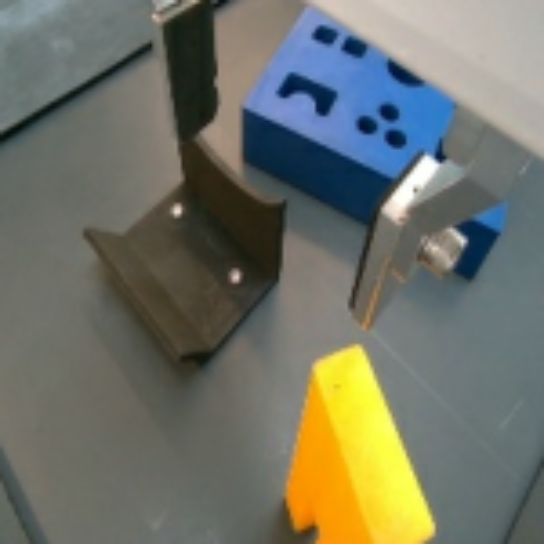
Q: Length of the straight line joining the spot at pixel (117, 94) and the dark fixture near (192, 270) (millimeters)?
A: The vector from the spot at pixel (117, 94) to the dark fixture near (192, 270) has a length of 211 millimetres.
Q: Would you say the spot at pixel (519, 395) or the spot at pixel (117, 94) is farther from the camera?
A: Of the spot at pixel (519, 395) and the spot at pixel (117, 94), the camera is farther from the spot at pixel (117, 94).
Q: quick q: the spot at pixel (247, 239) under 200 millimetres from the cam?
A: Nope
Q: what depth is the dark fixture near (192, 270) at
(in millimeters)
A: The camera sees the dark fixture near (192, 270) at a depth of 336 millimetres.
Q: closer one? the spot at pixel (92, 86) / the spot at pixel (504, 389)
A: Of the spot at pixel (92, 86) and the spot at pixel (504, 389), the lower depth value goes to the spot at pixel (504, 389).
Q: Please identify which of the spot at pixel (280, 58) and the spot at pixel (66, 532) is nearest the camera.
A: Weighing the spot at pixel (280, 58) against the spot at pixel (66, 532) for camera distance, the nearer is the spot at pixel (66, 532).
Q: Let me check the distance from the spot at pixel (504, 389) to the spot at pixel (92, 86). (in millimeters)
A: The distance from the spot at pixel (504, 389) to the spot at pixel (92, 86) is 461 millimetres.
